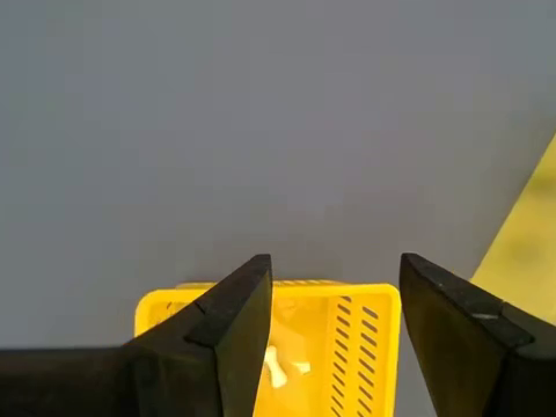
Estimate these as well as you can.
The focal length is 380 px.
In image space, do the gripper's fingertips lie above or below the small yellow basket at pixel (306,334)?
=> above
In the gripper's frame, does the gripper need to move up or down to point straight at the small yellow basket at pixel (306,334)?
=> down
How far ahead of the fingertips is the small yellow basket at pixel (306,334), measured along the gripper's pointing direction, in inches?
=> around 3.4in
